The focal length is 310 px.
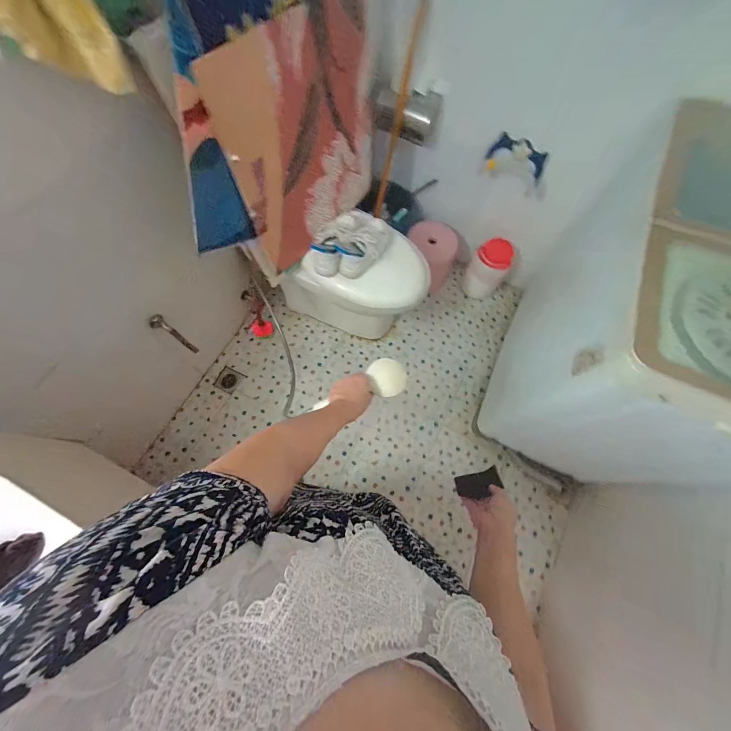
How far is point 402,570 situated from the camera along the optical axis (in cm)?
24.3

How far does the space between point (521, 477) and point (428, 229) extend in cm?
118.7

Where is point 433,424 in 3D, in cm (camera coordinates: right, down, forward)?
(30.2, 26.1, 138.8)

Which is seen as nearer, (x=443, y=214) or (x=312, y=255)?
(x=312, y=255)

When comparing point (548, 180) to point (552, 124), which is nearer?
point (552, 124)

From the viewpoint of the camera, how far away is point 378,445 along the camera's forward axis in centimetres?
133.5

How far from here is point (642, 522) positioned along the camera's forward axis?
1021 millimetres

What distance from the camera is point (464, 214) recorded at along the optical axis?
139.1 centimetres

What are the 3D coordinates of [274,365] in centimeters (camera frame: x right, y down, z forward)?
(-42.3, -0.1, 145.8)

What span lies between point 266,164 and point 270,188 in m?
0.06

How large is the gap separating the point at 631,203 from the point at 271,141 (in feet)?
3.99

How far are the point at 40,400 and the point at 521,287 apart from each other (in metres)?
1.80

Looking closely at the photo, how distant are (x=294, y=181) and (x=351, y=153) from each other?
0.25 m

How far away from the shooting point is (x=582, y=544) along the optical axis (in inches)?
46.20

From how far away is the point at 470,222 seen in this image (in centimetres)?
139.2

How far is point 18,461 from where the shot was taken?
84.9cm

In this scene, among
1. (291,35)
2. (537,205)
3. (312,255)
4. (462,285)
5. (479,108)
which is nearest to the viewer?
(291,35)

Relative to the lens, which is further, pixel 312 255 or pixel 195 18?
pixel 312 255

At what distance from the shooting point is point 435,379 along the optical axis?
145.6 centimetres

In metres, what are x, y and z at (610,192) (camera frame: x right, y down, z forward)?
(0.895, -0.632, 1.140)

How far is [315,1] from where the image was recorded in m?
0.65

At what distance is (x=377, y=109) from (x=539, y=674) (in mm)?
1964

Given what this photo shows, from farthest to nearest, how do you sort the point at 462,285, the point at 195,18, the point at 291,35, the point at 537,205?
1. the point at 462,285
2. the point at 537,205
3. the point at 291,35
4. the point at 195,18
